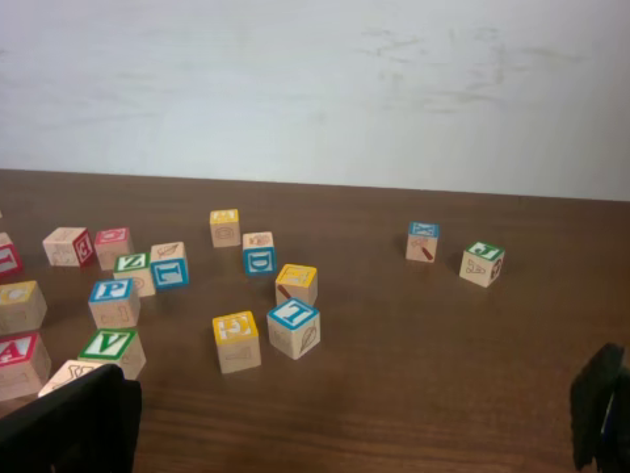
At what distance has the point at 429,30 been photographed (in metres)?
0.518

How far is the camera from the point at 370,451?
0.270 meters

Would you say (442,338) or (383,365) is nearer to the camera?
(383,365)

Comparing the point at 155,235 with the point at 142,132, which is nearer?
the point at 155,235

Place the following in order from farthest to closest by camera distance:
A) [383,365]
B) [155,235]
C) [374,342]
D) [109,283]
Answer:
[155,235] > [109,283] > [374,342] > [383,365]

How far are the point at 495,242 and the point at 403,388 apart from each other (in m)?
0.255

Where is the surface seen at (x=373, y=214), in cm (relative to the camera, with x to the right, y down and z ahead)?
(7.7, -2.8, 55.6)

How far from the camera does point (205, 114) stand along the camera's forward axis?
614mm

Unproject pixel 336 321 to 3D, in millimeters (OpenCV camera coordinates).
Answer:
(20, 75, 377)

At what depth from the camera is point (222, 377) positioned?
0.325 m

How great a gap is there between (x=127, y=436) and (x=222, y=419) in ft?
0.716

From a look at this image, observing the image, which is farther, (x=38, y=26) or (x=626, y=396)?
(x=38, y=26)

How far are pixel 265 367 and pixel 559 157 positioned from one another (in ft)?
1.613

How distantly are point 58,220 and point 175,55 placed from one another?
0.261m

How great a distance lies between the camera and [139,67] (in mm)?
593

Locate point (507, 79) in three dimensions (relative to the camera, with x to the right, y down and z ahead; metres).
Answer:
(0.247, -0.201, 0.531)

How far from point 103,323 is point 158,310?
45 mm

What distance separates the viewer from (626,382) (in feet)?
0.251

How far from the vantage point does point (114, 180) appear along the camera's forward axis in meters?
0.656

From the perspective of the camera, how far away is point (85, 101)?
628 millimetres

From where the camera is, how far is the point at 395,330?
0.365 meters

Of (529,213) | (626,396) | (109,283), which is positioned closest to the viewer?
(626,396)

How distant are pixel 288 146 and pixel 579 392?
0.562 meters
